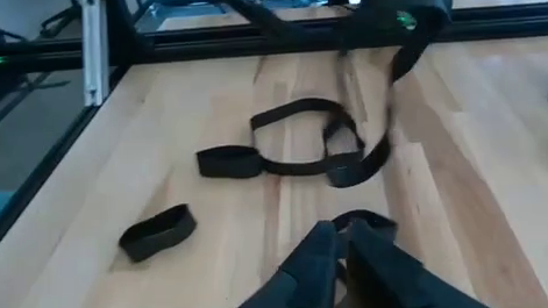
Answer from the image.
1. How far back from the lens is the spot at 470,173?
311 mm.
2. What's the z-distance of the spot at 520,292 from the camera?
225 mm.
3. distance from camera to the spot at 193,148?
388 mm.
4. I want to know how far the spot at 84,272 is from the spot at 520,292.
302 mm.
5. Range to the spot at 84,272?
284 mm.
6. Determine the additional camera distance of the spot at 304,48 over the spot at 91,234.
221 mm.
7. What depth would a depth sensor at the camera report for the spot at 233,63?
537 mm.
